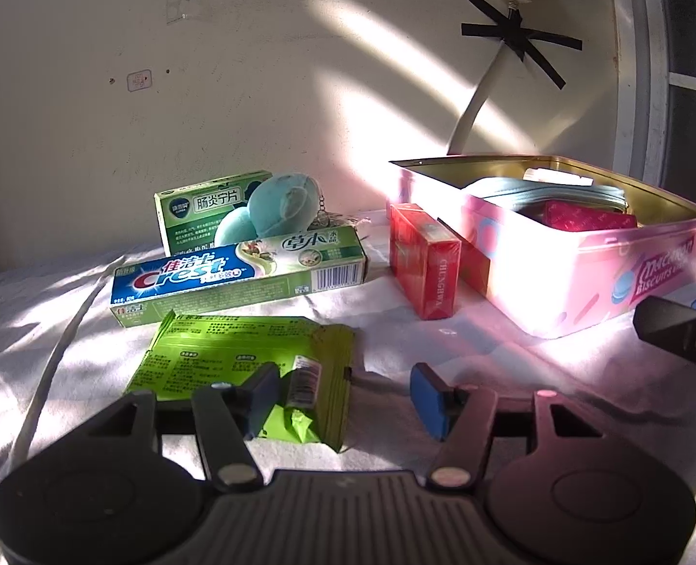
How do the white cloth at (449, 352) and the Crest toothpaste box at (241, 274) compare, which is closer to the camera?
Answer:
Should be the white cloth.
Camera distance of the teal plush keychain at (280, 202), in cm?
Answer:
About 27.5 cm.
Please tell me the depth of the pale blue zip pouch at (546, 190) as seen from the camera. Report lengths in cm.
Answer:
Roughly 29.5 cm.
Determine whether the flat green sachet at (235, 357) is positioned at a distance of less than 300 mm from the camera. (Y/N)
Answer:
Y
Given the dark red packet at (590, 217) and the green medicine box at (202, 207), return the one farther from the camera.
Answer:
My answer is the green medicine box.
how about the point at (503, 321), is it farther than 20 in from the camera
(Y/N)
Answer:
N
